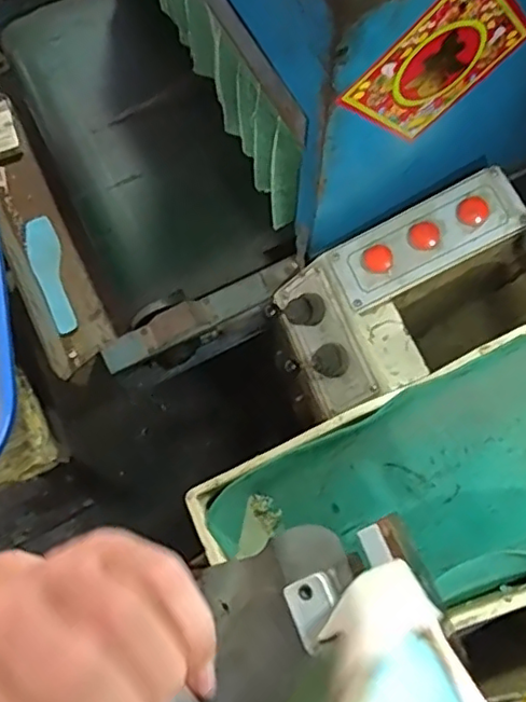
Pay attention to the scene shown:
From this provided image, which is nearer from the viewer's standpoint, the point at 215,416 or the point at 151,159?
the point at 151,159

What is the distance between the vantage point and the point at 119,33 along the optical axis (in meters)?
1.014

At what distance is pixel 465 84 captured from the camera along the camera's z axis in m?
0.603

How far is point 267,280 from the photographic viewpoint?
2.846 feet

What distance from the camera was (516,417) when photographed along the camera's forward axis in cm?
62.0

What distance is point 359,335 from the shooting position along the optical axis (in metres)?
0.753

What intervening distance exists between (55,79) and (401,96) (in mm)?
661

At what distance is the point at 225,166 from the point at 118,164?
0.599 feet

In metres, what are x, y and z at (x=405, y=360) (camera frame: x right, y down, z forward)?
(0.167, 0.011, 0.738)

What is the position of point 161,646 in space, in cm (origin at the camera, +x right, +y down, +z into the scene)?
(-3.2, 9.3, 21.3)

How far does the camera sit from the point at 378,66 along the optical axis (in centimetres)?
51.7

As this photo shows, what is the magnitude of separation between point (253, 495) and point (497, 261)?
0.434 m

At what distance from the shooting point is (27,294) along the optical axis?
977mm

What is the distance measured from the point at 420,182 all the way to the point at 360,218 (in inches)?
3.41

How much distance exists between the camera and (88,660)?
0.192 m

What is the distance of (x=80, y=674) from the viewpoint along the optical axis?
18.9 cm

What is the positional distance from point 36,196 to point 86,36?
28.1cm

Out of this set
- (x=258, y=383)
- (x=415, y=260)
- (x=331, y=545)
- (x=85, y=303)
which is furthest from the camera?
(x=258, y=383)

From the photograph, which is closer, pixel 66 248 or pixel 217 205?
pixel 217 205

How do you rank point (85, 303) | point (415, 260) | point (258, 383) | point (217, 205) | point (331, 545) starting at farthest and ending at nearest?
point (258, 383) > point (85, 303) > point (217, 205) > point (415, 260) > point (331, 545)

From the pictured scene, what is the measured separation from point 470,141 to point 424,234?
12.7cm

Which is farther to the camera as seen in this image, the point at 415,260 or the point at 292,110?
the point at 415,260

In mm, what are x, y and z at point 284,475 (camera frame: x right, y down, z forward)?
(27, 152, 804)
